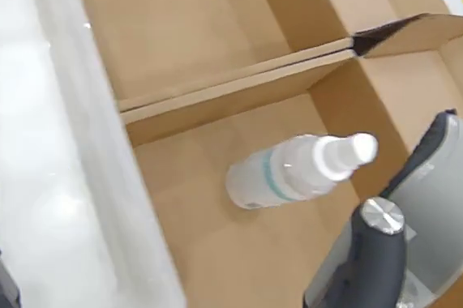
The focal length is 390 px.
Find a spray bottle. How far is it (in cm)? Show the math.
Position in the image: (287, 176)
Edge pixels: (295, 136), (308, 200)
Apparent span = sqrt((308 - 295)^2 + (200 - 136)^2) = 65 px
True span ≈ 4.1 cm
Depth = focal length * true span / apparent span = 390 * 4.1 / 65 = 24.6 cm
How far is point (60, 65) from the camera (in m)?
0.307
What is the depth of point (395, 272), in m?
0.075
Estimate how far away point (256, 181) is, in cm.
26.6
